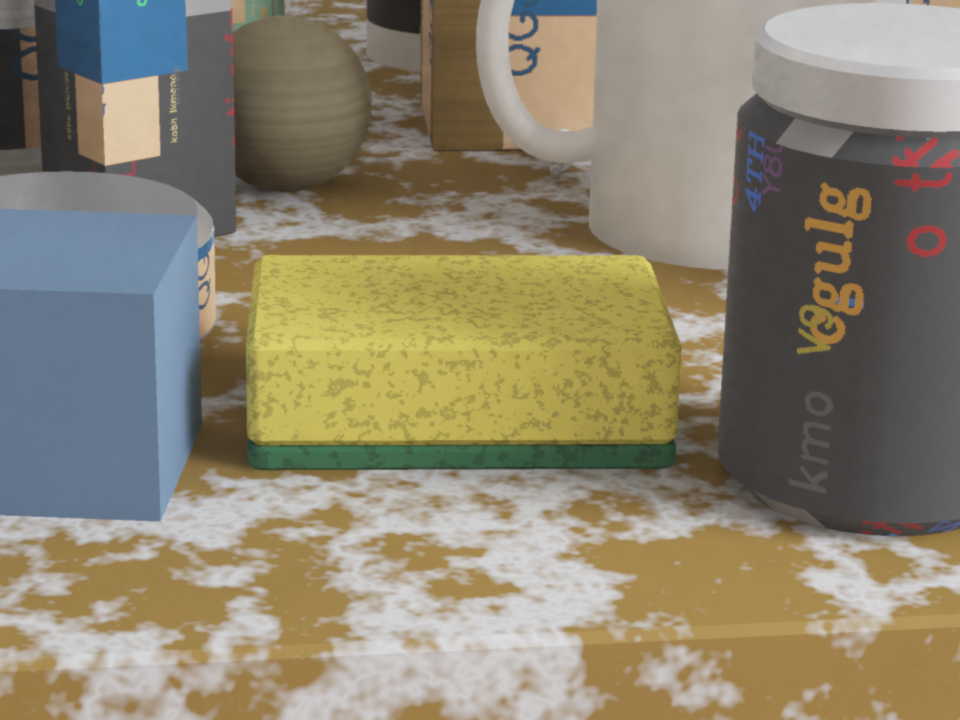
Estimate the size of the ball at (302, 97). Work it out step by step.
Physical size ≈ 5.4 cm
Edges: (301, 17), (304, 188)
Apparent size = √((304 − 301)² + (188 − 17)²) = 171 px
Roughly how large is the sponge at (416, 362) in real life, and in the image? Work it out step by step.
Physical size ≈ 10.1 cm
Edges: (246, 362), (680, 362)
Apparent size = 680 − 246 = 434 px
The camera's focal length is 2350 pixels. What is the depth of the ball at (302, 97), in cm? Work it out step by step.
Depth = focal length × physical size ÷ apparent size = 2350 × 5.4 ÷ 171 = 74.2 cm
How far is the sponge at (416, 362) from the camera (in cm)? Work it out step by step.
Depth = focal length × physical size ÷ apparent size = 2350 × 10.1 ÷ 434 = 54.7 cm
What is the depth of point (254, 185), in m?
0.76
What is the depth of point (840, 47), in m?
0.51
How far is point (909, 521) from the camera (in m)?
0.52
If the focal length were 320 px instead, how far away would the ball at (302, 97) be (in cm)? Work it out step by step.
Depth = focal length × physical size ÷ apparent size = 320 × 5.4 ÷ 171 = 10.1 cm
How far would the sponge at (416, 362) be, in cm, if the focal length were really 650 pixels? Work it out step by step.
Depth = focal length × physical size ÷ apparent size = 650 × 10.1 ÷ 434 = 15.1 cm
